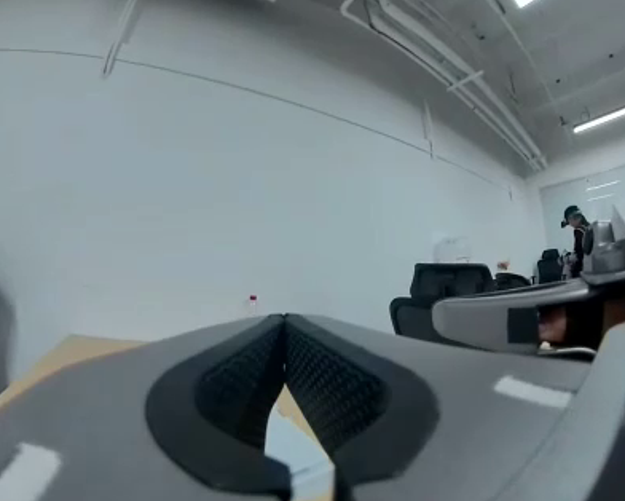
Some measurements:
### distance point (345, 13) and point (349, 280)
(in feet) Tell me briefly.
That's roughly 6 feet.

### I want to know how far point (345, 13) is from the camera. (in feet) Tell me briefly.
Depth: 4 feet.

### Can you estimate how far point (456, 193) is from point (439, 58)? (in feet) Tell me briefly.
Around 5 feet, point to point.

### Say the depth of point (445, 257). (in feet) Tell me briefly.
7 feet or so.

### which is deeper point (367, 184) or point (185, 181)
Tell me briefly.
My answer is point (367, 184).

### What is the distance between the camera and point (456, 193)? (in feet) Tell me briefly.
About 8 feet.

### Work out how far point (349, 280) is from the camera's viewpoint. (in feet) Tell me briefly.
The camera is 5 feet from point (349, 280).

